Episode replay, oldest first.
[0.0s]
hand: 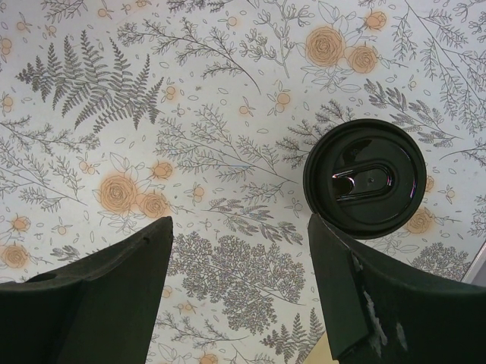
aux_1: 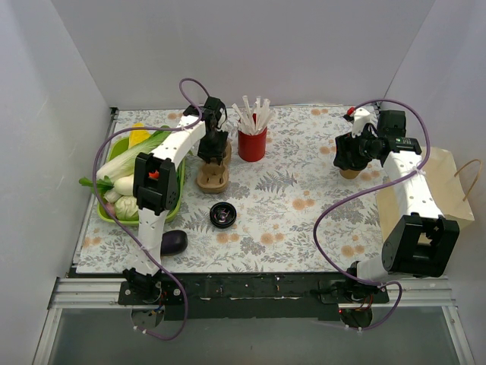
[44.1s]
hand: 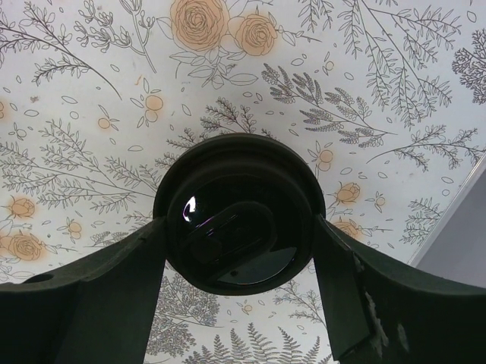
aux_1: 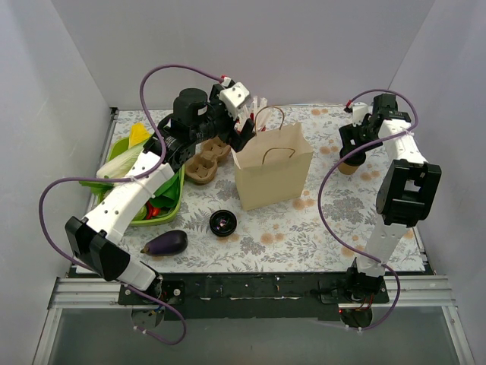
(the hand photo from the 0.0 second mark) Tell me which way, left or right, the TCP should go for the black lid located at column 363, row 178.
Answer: right
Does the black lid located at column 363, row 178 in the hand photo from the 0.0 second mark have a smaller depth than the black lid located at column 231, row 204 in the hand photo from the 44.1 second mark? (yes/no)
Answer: no
